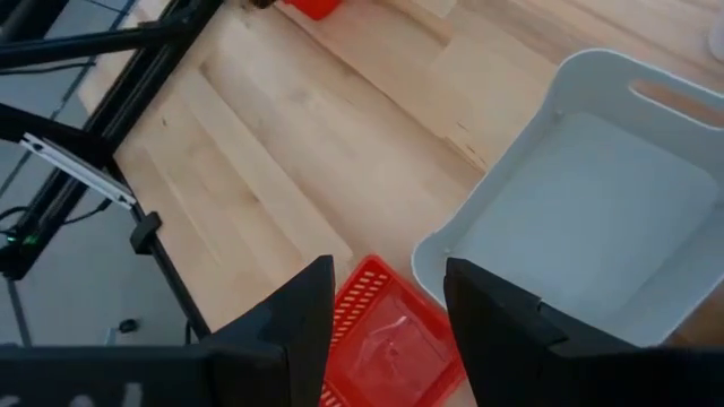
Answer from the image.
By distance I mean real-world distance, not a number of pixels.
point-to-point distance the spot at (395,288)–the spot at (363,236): 0.061 m
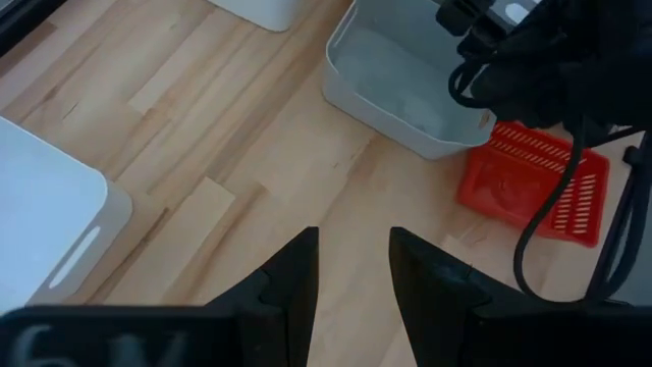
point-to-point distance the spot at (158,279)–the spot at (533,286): 0.437 m
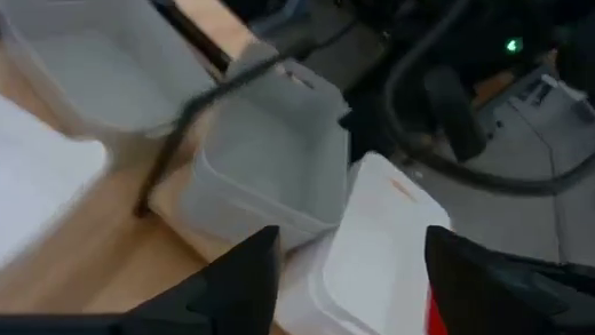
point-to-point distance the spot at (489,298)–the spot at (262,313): 0.049 m
